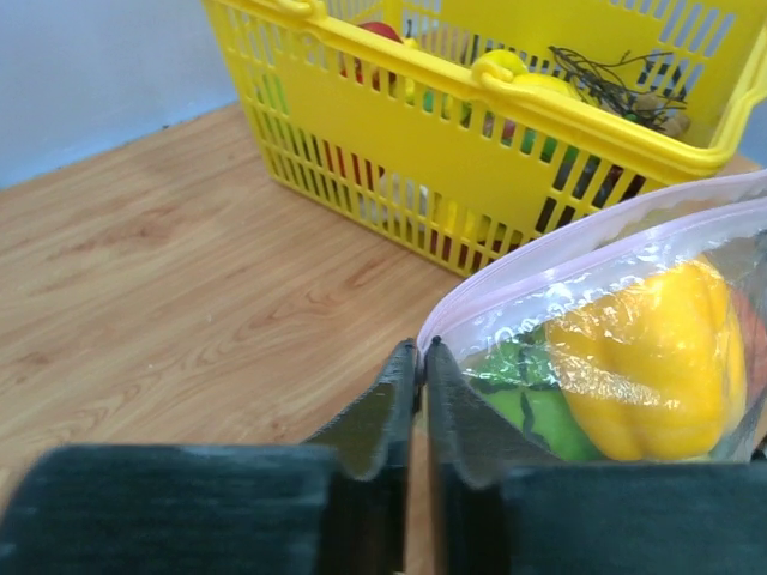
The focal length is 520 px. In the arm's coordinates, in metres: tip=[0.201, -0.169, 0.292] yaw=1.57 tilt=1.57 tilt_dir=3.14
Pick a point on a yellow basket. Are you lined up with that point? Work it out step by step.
Yellow basket: at (580, 114)
Going straight down, the gripper lands at: (405, 564)
Gap right in the image ≈ 0.094 m
Gap up in the image ≈ 0.192 m
Image right, in the arm's axes = (cos(yaw), sin(yaw)) = (cos(1.57), sin(1.57)) = (0.001, 1.000)
Image up, in the arm's axes = (-sin(yaw), cos(yaw)) = (-1.000, 0.001)
Move = gap right × image right + gap up × image up = 0.094 × (0.001, 1.000) + 0.192 × (-1.000, 0.001) = (-0.192, 0.094) m
Target = tip + move = (0.201, -0.169) + (-0.192, 0.094) = (0.009, -0.075) m
Distance to move = √((-0.192)² + 0.094²) = 0.214 m
Lined up (within 0.02 m)? 0.214 ≥ 0.02, so no
